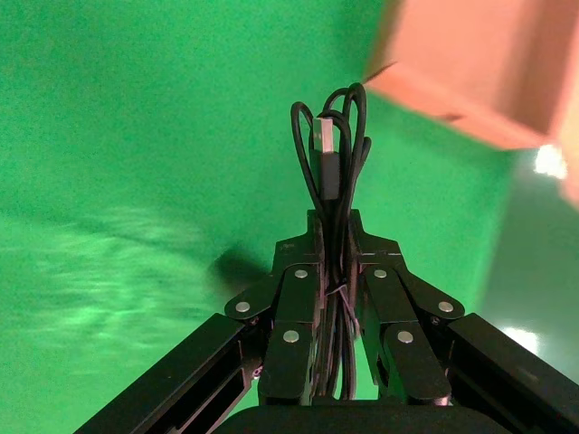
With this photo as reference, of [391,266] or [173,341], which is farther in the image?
[173,341]

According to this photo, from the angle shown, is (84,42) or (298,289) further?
(84,42)

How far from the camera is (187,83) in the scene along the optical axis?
12.80 inches

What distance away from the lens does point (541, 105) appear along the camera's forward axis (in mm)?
379

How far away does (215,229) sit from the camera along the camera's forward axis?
336 mm

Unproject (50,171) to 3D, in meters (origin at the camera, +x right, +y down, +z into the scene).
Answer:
(-0.179, -0.034, 0.304)

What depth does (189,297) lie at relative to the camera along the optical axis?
1.093 ft

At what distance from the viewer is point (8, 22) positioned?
0.293 metres

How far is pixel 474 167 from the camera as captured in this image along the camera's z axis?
398 mm

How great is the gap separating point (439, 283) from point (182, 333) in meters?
0.251

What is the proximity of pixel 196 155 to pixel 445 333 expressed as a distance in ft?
0.899

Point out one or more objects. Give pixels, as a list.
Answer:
- thin looped cable [331,163]

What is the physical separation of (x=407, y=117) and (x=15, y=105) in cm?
32.3

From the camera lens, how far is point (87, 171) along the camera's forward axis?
31.0cm

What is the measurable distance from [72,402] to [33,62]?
0.259 m

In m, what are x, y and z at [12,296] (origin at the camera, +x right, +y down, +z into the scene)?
(-0.205, 0.059, 0.301)

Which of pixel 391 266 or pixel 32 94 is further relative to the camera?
pixel 32 94

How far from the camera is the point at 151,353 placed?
0.327m
